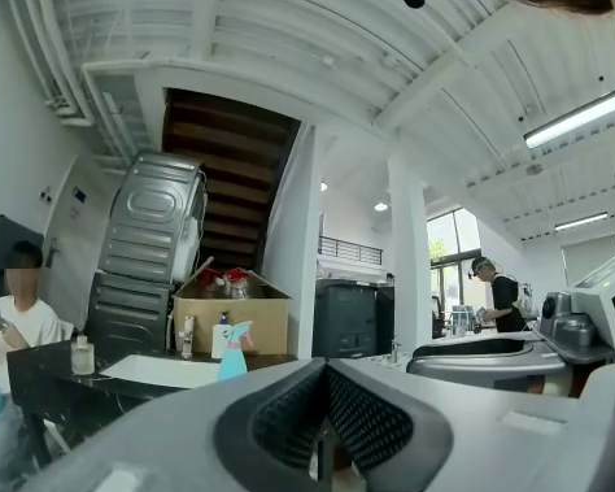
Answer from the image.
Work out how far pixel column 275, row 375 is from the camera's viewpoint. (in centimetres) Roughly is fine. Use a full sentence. The camera is separated from pixel column 275, row 375 by 9 cm.
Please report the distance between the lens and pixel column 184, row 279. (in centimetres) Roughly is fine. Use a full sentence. The distance from the camera to pixel column 184, row 279 is 111 cm.
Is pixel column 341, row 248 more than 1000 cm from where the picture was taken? No
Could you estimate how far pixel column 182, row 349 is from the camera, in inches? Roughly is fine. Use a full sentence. The z-distance from the camera to pixel column 182, row 349 is 28 in.
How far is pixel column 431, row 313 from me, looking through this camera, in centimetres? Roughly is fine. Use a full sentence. Measured from the camera, pixel column 431, row 313 is 135 cm away.
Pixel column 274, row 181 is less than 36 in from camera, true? No
